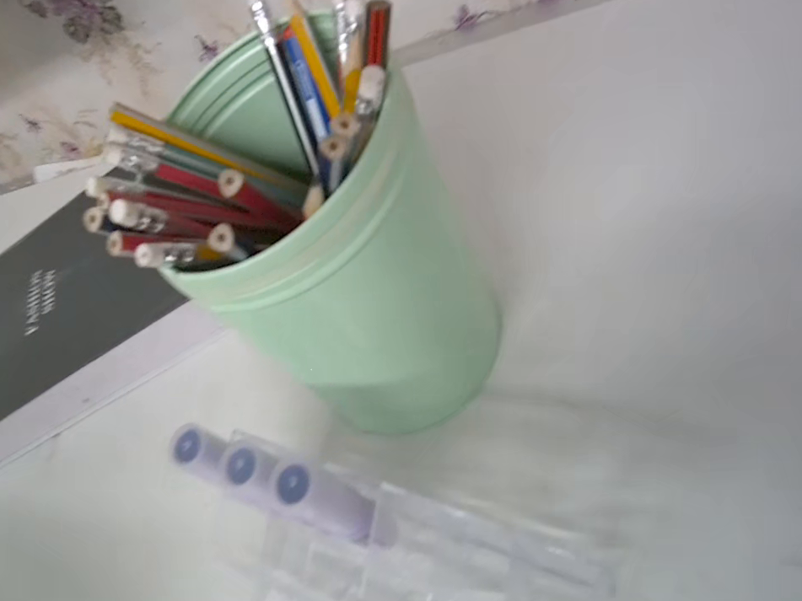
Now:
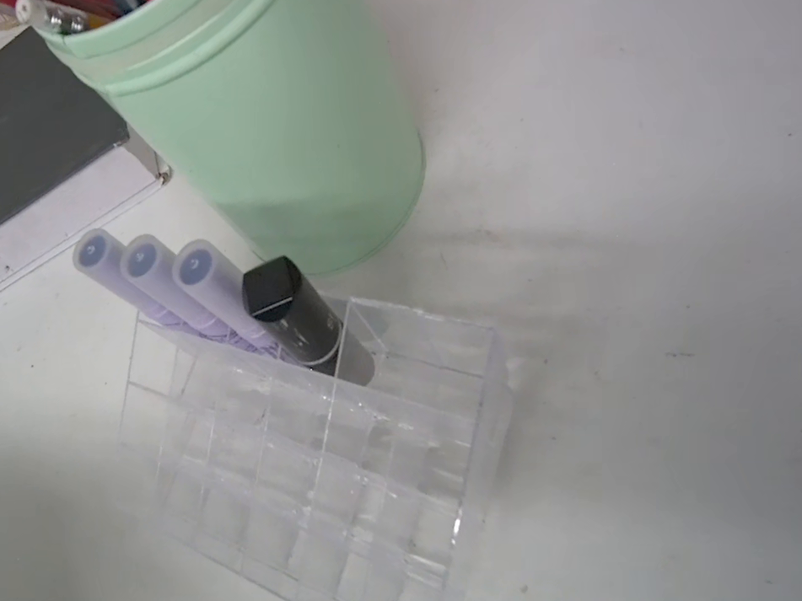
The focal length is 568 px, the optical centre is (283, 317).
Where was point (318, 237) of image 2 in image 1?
[400, 409]
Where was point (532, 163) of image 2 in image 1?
[616, 334]
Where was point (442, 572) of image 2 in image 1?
out of view
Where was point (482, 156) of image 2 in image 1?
[563, 323]
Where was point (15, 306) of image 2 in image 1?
[92, 438]
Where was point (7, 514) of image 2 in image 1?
out of view
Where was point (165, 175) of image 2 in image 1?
hidden
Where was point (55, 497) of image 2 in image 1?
out of view
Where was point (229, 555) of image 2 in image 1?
out of view
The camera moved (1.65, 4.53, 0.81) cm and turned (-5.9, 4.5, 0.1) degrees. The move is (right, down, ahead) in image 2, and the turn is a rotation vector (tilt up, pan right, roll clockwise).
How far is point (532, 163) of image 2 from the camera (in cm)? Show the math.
In image 1: (616, 334)
Lens distortion: small, but non-square pixels can throw off triangulation
Depth ≈ 25.8 cm
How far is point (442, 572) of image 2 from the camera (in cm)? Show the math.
In image 1: out of view, so can't triangulate
Depth ≈ 21.5 cm
